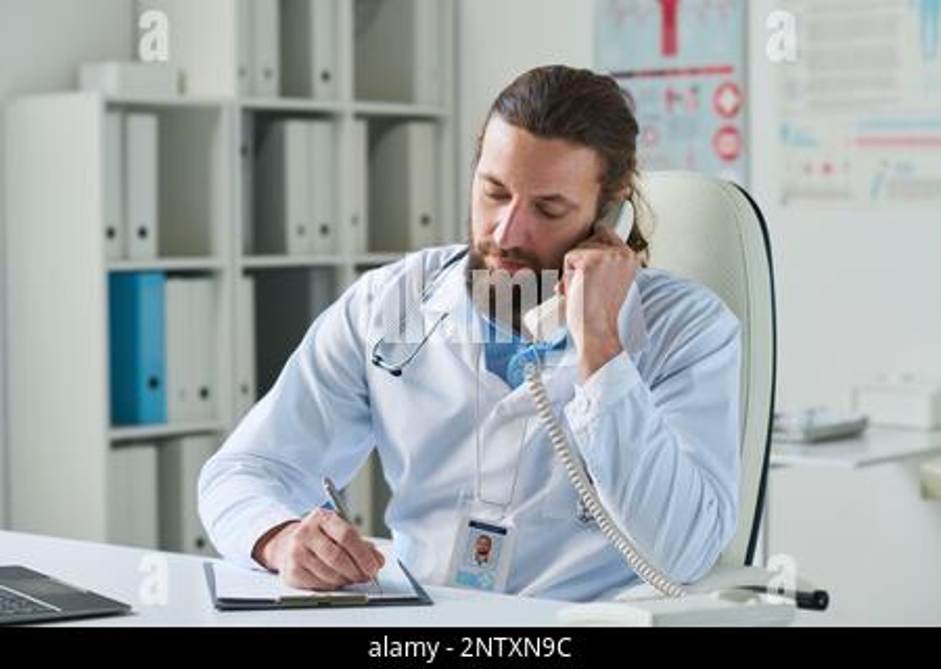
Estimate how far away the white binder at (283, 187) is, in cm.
428.1
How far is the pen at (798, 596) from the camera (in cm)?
193.5
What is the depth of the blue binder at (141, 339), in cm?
400.8
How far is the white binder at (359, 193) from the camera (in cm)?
441.4
